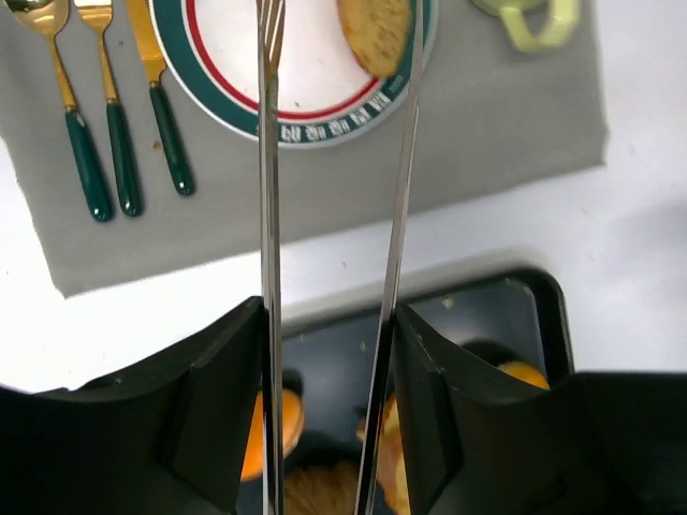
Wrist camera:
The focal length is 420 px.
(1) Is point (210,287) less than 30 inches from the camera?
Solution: yes
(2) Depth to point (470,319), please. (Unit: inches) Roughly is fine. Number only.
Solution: 15
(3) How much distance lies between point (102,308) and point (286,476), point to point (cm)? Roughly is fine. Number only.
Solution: 21
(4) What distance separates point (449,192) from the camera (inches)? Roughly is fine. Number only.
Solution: 14
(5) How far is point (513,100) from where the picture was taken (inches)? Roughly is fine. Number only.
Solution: 13
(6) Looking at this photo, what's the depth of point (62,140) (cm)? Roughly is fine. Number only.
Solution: 31
